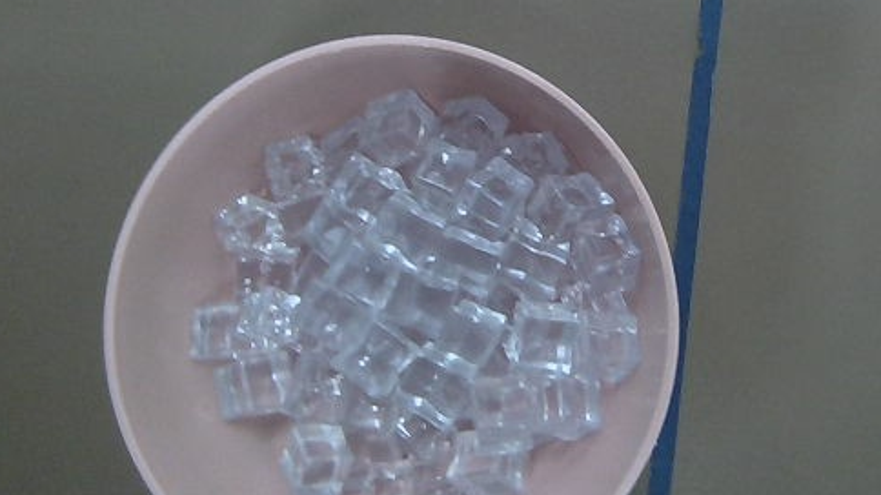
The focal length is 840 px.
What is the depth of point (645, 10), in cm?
38.9
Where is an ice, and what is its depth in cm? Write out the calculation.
Location: (317, 459)
Edges: (281, 464), (350, 464)
Span in pixels = 350 - 281 = 69 px
True span ≈ 2.8 cm
Distance from the camera = focal length · true span / span in pixels = 840 · 2.8 / 69 = 34.1 cm
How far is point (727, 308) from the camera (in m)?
0.378
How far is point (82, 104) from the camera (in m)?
0.405
